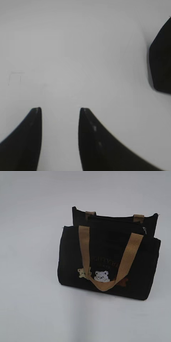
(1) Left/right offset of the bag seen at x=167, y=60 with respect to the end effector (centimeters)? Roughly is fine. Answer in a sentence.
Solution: The lateral shift required before the jaws line up with the bag seen at x=167, y=60 is 20 centimetres right.
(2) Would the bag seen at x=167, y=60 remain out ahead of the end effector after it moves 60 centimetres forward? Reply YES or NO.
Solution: NO
